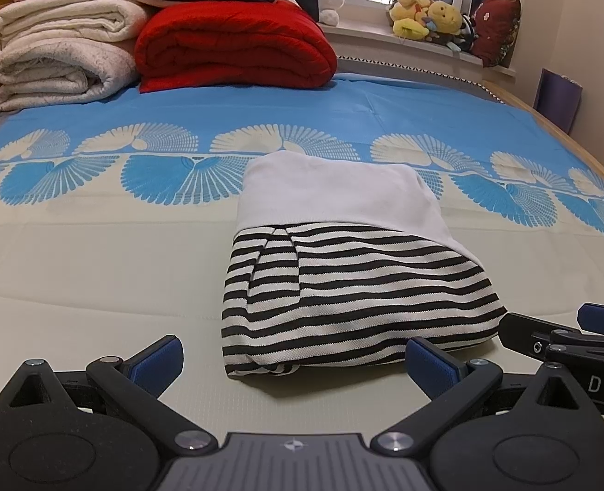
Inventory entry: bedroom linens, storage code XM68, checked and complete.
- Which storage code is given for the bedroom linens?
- The storage code for the bedroom linens is XM68.
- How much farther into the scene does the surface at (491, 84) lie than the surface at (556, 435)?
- In this image, the surface at (491, 84) is behind the surface at (556, 435) by roughly 125.3 cm.
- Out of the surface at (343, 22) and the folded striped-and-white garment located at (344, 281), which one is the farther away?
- From the camera's viewpoint, the farther of the surface at (343, 22) and the folded striped-and-white garment located at (344, 281) is the surface at (343, 22).
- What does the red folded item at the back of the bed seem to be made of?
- It seems to be made of soft, thick fabric.
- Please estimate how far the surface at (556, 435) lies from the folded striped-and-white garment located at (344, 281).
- A string stretched from the surface at (556, 435) to the folded striped-and-white garment located at (344, 281) would measure 24.2 cm.
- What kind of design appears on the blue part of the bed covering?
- It has a row of fan-like or petal-like shapes in white and blue.
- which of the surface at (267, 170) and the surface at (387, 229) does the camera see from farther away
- Checking the surface at (267, 170) against the surface at (387, 229), the farther from the camera turns out to be the surface at (267, 170).
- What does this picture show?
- A gripper's jaws are in front of a folded black-and-white striped cloth item on a bed, with rolled or folded bedding and plush toys in the background.
